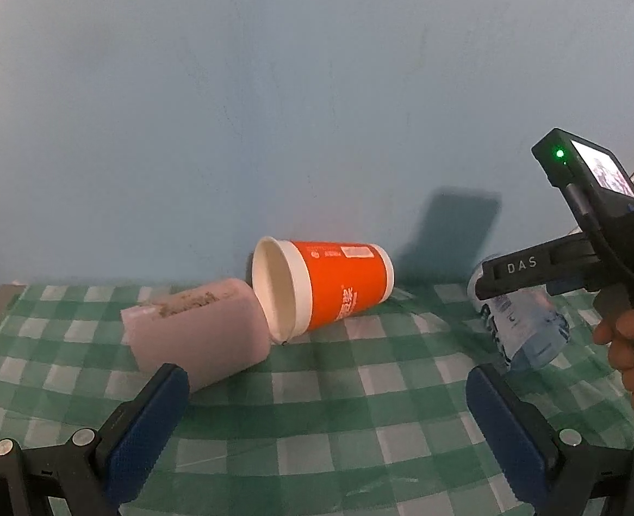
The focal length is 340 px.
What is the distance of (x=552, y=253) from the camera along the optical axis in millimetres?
166

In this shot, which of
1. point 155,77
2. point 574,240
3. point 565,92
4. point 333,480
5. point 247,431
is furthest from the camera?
point 565,92

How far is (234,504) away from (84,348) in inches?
8.03

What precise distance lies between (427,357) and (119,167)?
338 mm

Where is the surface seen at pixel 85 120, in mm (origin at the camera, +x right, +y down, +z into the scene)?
(-220, -132, 241)

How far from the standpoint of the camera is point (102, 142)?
0.841 ft

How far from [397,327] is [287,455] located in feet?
0.535

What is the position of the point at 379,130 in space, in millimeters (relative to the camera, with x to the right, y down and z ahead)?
(56, -115, 284)

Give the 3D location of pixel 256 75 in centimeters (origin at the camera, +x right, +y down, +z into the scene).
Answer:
(-5.1, -15.3, 24.7)

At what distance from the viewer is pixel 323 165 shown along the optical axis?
0.976 ft

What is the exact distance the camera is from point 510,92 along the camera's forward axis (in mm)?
265

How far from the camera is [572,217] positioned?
0.350 metres

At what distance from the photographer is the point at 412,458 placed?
0.648ft

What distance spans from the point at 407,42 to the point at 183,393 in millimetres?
299

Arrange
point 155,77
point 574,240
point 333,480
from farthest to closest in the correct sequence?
point 155,77 > point 333,480 > point 574,240

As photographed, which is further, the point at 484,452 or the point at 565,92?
the point at 565,92

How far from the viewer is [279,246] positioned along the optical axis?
256mm

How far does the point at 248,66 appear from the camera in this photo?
24.2 centimetres

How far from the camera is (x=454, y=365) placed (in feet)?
0.889

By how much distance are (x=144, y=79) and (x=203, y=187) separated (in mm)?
118

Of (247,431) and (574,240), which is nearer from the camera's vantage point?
(574,240)

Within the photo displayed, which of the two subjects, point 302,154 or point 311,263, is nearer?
point 311,263

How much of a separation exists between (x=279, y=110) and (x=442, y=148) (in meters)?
0.157
